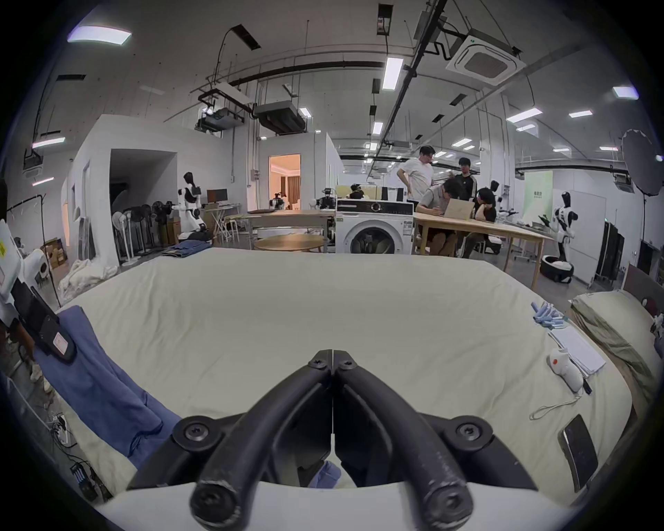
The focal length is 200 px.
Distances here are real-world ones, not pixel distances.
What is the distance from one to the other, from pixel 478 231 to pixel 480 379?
4.939ft

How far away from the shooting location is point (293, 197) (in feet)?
21.823

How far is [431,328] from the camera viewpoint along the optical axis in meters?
0.407

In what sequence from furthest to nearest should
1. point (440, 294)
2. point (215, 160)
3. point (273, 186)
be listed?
point (273, 186) → point (215, 160) → point (440, 294)

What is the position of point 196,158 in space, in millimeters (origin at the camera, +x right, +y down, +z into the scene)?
(-3686, -2901, 3999)

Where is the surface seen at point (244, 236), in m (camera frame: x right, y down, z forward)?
(-2.152, -0.714, 4.523)

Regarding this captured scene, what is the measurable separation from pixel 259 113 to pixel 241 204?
9.289ft

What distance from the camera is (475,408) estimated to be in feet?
0.641

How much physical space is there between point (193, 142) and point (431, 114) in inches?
366.07

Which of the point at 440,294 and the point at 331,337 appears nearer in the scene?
the point at 331,337

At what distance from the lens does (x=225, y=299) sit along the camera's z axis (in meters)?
0.520

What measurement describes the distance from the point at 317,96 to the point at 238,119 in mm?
3365

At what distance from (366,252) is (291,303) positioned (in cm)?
112.1

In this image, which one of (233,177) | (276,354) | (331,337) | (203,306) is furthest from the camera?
(233,177)

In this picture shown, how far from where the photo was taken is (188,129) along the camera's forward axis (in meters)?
3.427

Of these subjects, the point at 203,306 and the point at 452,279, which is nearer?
the point at 203,306

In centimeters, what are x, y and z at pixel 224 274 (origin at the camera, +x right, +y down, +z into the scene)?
(-42.6, 3.5, 70.8)

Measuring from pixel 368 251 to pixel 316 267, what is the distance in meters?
0.826

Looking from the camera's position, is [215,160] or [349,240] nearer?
[349,240]

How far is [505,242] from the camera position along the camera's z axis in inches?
132.20

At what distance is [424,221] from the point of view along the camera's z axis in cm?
136.8

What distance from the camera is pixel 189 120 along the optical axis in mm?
3544

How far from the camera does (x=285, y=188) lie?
21.675 feet
